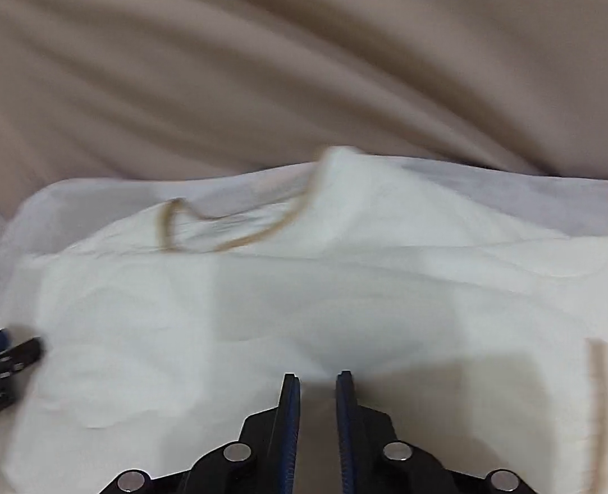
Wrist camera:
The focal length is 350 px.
lens-to-spot at pixel column 146, row 62 distance: 25.0 cm.
depth of the spot at pixel column 51, row 169: 40.4 cm.
z offset the spot at pixel column 137, row 64 from the spot at pixel column 193, row 483: 19.5 cm.
the spot at pixel column 295, row 163 camera range: 31.9 cm.
